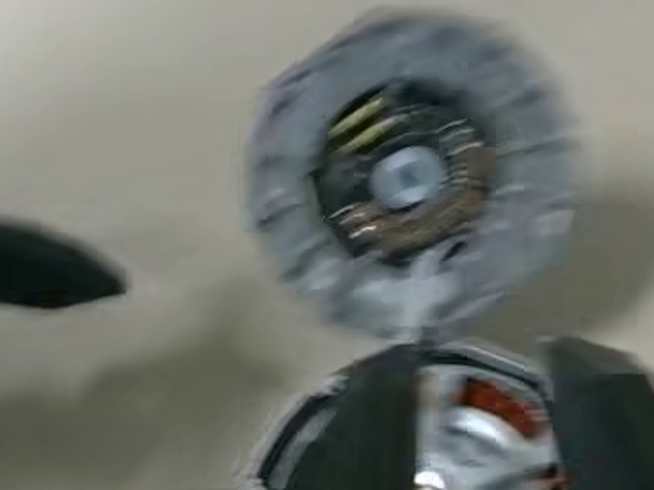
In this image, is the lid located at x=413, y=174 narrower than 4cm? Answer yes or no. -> no
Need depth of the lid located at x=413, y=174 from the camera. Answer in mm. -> around 193mm
